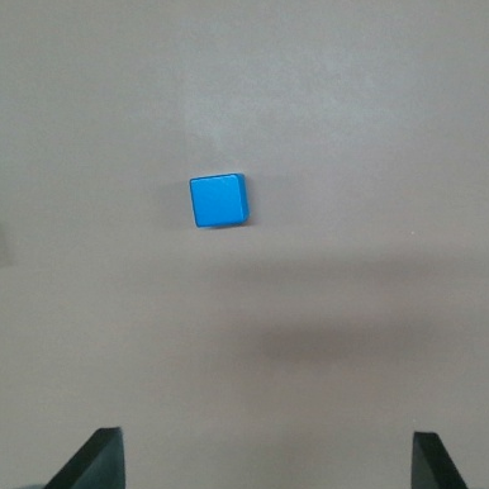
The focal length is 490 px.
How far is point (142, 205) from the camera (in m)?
0.545
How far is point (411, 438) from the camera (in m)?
0.597
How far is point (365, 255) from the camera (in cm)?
55.3
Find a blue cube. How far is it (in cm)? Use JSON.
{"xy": [218, 200], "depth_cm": 49.9}
